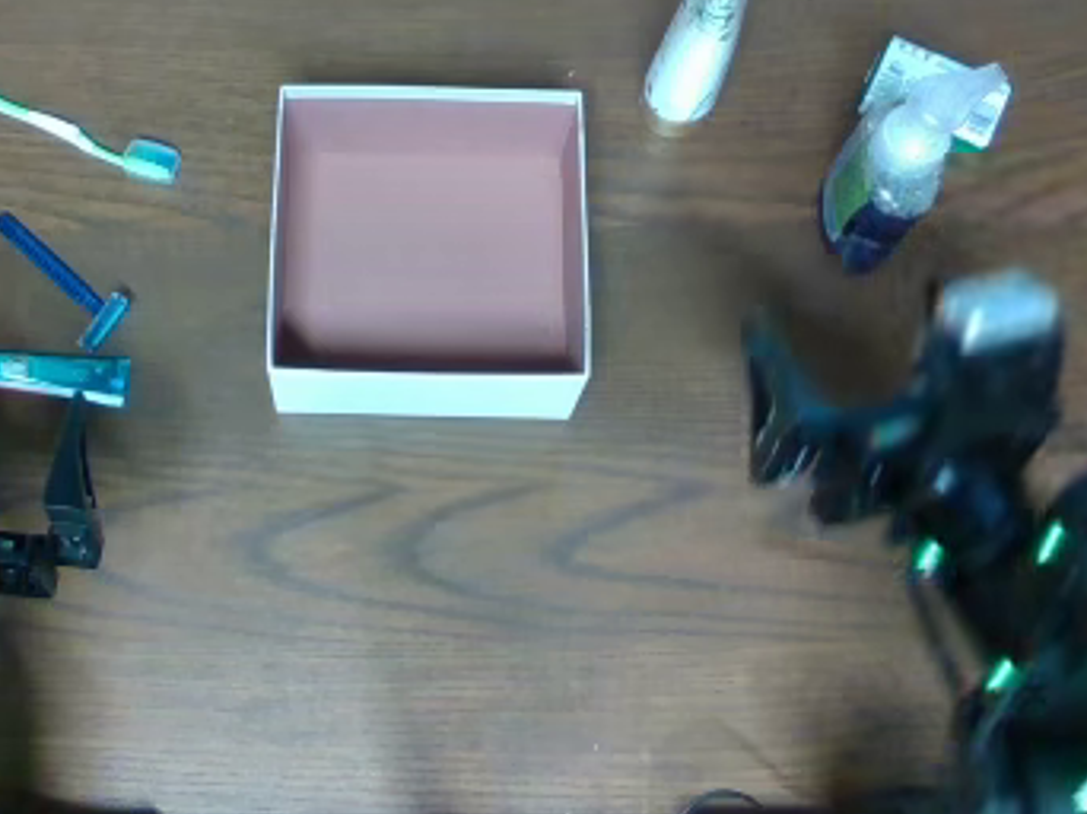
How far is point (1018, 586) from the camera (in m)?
0.565
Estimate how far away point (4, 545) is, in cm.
69.5
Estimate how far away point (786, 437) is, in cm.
63.9
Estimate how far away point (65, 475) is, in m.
0.711
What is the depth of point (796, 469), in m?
0.662
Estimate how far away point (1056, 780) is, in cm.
54.3
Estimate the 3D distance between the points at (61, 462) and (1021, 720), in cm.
44.0
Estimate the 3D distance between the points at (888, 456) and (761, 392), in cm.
7.7
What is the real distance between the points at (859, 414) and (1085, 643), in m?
0.135
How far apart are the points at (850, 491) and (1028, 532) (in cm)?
9.6
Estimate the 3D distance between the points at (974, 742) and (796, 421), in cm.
14.6
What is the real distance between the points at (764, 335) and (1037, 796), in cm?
22.9
